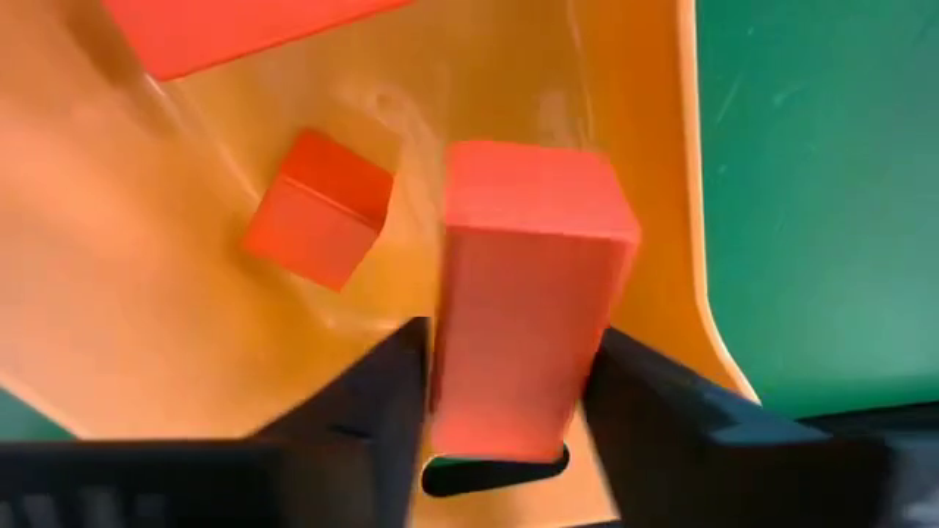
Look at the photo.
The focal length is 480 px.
Q1. Measure the width of the red cube from the image.
A: 32 mm
B: 70 mm
A1. A

Q2. Kindly provide the distance between the red cube at (319,209) and the red bar block at (521,314).
A: 47 mm
B: 78 mm
A2. B

